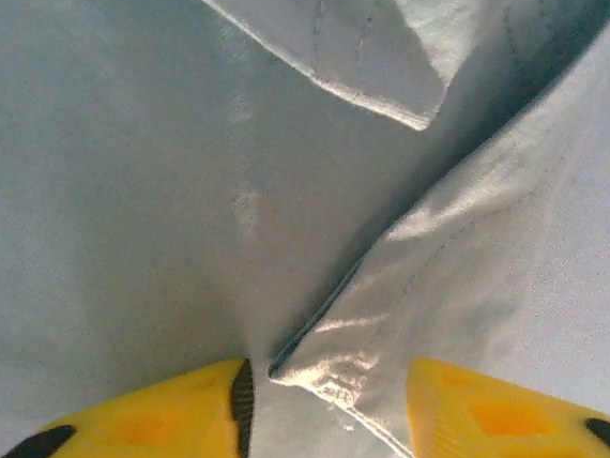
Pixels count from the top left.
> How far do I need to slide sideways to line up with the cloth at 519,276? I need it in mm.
right 47
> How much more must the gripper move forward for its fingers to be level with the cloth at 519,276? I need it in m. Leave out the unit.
0.018
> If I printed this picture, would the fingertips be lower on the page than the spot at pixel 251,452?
no
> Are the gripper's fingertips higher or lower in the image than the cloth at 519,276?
lower
